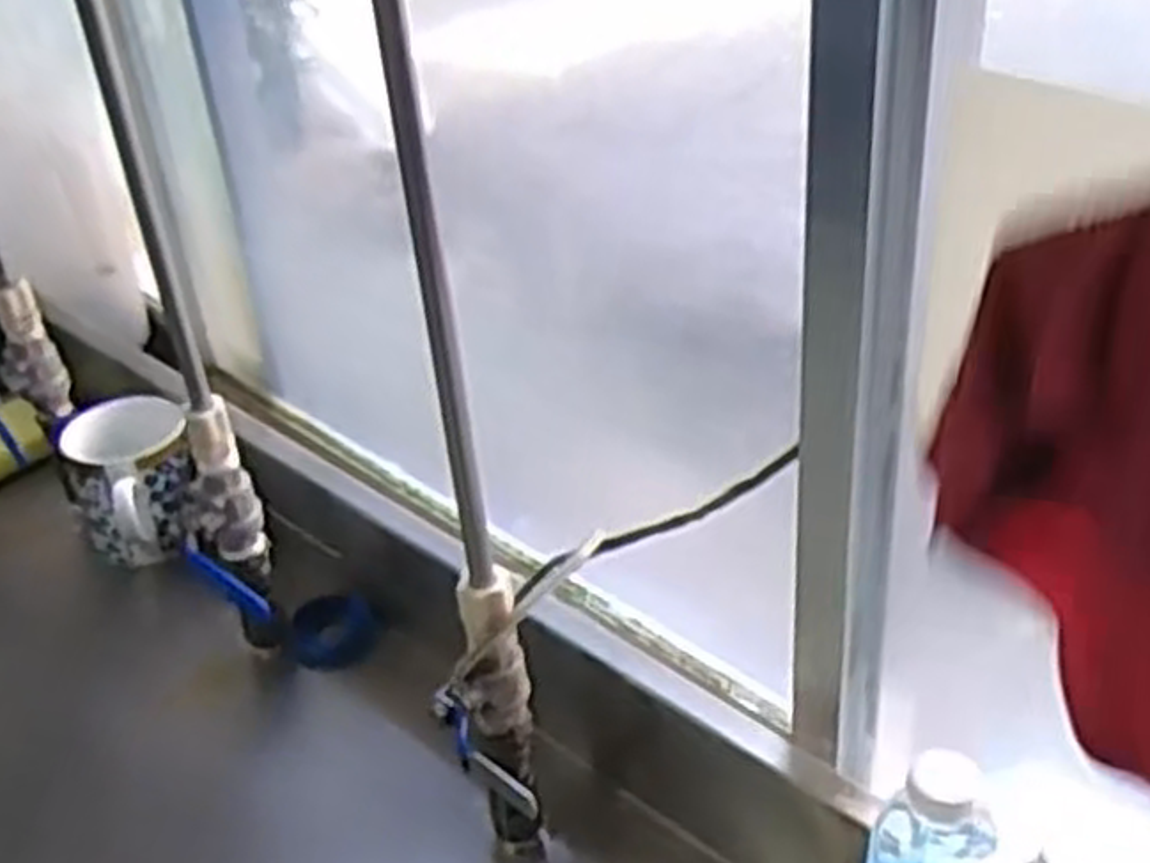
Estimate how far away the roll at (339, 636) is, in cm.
90.5
